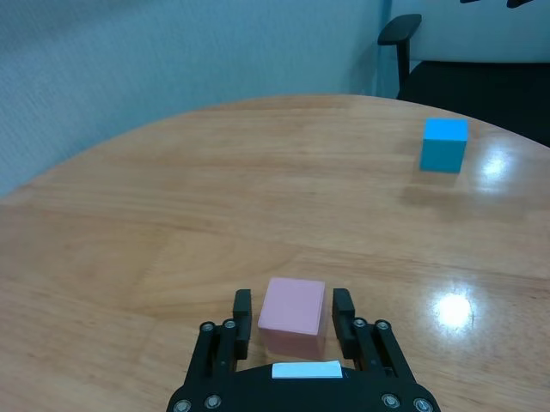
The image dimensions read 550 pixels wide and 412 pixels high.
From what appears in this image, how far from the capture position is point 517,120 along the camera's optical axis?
0.817 meters

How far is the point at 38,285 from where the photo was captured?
258mm

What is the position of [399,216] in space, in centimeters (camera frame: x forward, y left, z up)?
(24.1, -9.2, -0.5)

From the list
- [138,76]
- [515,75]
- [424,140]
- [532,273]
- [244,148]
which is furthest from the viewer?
[515,75]

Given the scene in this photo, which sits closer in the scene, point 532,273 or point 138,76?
point 532,273

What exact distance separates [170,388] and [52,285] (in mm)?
139

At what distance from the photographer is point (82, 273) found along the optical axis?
10.16 inches

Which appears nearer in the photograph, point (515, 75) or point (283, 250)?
point (283, 250)

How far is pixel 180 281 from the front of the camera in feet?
0.770

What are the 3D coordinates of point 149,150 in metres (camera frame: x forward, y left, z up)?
(0.379, 0.137, 0.066)

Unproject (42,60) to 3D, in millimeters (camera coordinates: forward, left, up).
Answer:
(364, 249, 163)

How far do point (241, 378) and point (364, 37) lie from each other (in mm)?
1144

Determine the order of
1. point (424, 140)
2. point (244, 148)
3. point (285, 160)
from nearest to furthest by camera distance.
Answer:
1. point (424, 140)
2. point (285, 160)
3. point (244, 148)

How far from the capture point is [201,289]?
0.745 ft

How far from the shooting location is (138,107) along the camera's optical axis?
1.558ft

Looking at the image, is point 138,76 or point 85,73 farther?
point 138,76

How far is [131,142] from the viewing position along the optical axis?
401 mm

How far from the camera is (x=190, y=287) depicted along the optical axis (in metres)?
0.229

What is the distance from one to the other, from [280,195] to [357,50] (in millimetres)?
916

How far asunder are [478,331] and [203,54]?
0.532m

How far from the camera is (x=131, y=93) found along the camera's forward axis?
46.0 cm

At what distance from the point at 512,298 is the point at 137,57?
1.591 ft

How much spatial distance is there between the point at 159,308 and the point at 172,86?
393 mm
